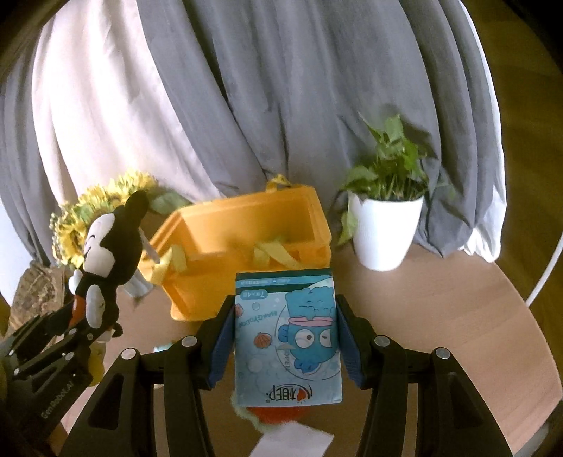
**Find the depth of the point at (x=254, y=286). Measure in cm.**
approx. 10.5 centimetres

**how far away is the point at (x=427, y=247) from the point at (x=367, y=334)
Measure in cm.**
approx. 43.0 centimetres

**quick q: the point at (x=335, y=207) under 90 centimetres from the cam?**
yes

